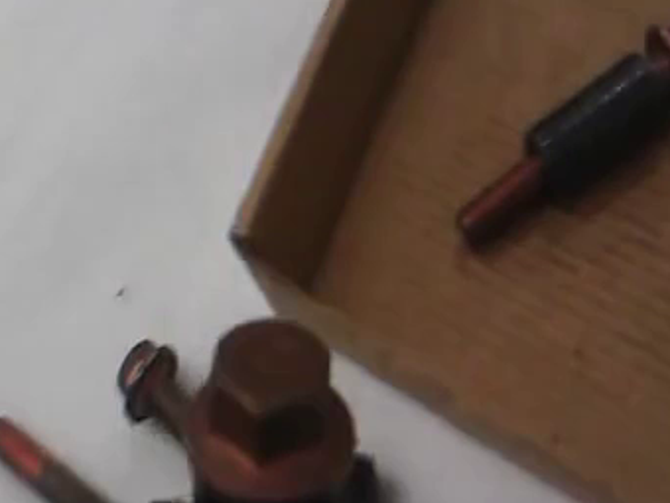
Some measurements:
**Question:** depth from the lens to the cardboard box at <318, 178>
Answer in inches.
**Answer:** About 10.4in.

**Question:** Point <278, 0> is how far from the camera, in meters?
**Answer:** About 0.309m.

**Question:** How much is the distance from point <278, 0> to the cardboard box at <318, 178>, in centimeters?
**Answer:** About 7.4cm.

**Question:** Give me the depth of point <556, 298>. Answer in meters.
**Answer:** About 0.257m.

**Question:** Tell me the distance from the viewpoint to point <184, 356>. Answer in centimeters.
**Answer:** About 27.6cm.

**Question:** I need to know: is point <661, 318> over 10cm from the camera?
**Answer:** Yes.

